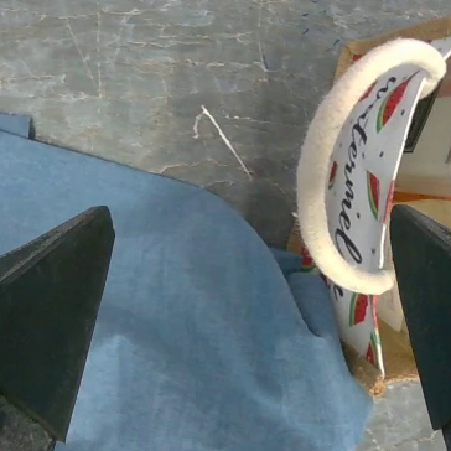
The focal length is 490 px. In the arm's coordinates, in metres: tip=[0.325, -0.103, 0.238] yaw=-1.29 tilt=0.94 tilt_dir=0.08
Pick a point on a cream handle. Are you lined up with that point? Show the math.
Cream handle: pixel (317, 169)
Where the gripper would land if lowered straight down: (175, 192)
Error right in the image ≈ 0.026 m
Error up in the image ≈ 0.015 m
Image right, in the arm's axes = (cos(yaw), sin(yaw)) = (cos(-1.29), sin(-1.29)) = (0.277, -0.961)
Image up, in the arm's axes = (-sin(yaw), cos(yaw)) = (0.961, 0.277)
Move = error right · image right + error up · image up = 0.026 · (0.277, -0.961) + 0.015 · (0.961, 0.277) = (0.022, -0.021) m
Goal = tip + move = (0.325, -0.103) + (0.022, -0.021) = (0.347, -0.124) m
Distance to move = √(0.022² + (-0.021)²) = 0.030 m
Lined up (within 0.02 m)? 0.030 ≥ 0.02, so no
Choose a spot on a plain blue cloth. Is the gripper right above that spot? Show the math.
Plain blue cloth: pixel (162, 293)
Where the gripper would land if lowered straight down: (175, 192)
Error right in the image ≈ -0.012 m
Error up in the image ≈ -0.063 m
Image right, in the arm's axes = (cos(yaw), sin(yaw)) = (cos(-1.29), sin(-1.29)) = (0.277, -0.961)
Image up, in the arm's axes = (-sin(yaw), cos(yaw)) = (0.961, 0.277)
Move = error right · image right + error up · image up = -0.012 · (0.277, -0.961) + (-0.063) · (0.961, 0.277) = (-0.064, -0.006) m
Goal = tip + move = (0.325, -0.103) + (-0.064, -0.006) = (0.261, -0.109) m
Distance to move = √((-0.064)² + (-0.006)²) = 0.064 m
Lined up (within 0.02 m)? 0.064 ≥ 0.02, so no
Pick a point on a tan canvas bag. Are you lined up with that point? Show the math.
Tan canvas bag: pixel (416, 29)
Where the gripper would land if lowered straight down: (175, 192)
Error right in the image ≈ 0.143 m
Error up in the image ≈ 0.106 m
Image right, in the arm's axes = (cos(yaw), sin(yaw)) = (cos(-1.29), sin(-1.29)) = (0.277, -0.961)
Image up, in the arm's axes = (-sin(yaw), cos(yaw)) = (0.961, 0.277)
Move = error right · image right + error up · image up = 0.143 · (0.277, -0.961) + 0.106 · (0.961, 0.277) = (0.141, -0.108) m
Goal = tip + move = (0.325, -0.103) + (0.141, -0.108) = (0.466, -0.211) m
Distance to move = √(0.141² + (-0.108)²) = 0.178 m
Lined up (within 0.02 m)? 0.178 ≥ 0.02, so no
